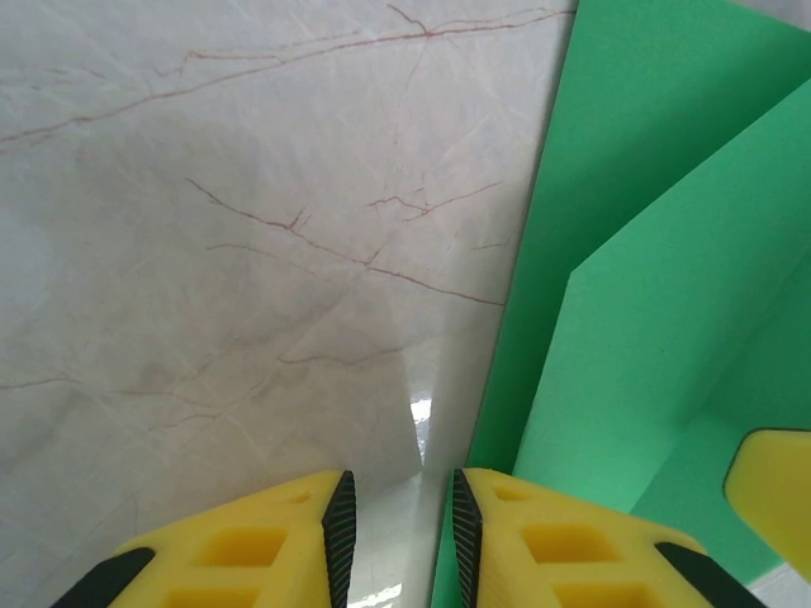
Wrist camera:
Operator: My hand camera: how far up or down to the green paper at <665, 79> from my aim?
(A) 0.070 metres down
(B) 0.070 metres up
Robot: (B) 0.070 metres up
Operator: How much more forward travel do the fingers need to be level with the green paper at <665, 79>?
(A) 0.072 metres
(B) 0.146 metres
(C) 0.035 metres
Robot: (C) 0.035 metres
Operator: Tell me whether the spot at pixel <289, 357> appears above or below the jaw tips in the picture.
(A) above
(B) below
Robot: (A) above
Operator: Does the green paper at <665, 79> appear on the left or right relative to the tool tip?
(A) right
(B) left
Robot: (A) right
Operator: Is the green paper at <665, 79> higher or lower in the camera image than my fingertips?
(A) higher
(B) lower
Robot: (A) higher
